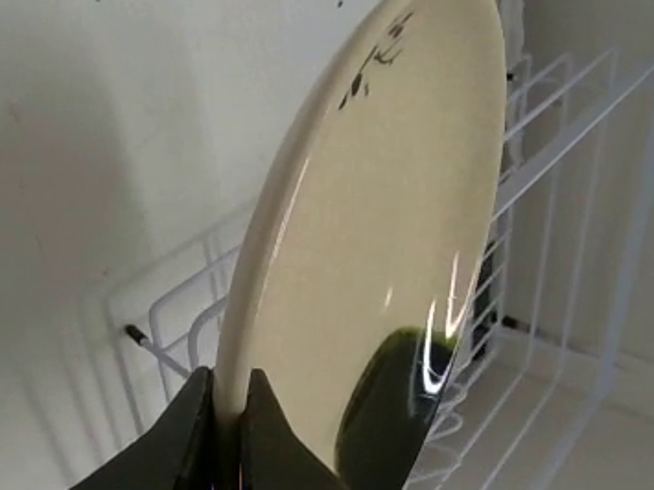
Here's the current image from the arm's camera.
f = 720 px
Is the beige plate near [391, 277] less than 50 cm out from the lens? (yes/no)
yes
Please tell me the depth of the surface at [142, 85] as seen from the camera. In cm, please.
29 cm
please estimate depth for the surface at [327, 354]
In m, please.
0.19 m
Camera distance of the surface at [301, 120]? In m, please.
0.13 m
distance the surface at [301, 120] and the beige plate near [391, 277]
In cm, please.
9 cm
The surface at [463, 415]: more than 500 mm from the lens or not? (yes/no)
yes
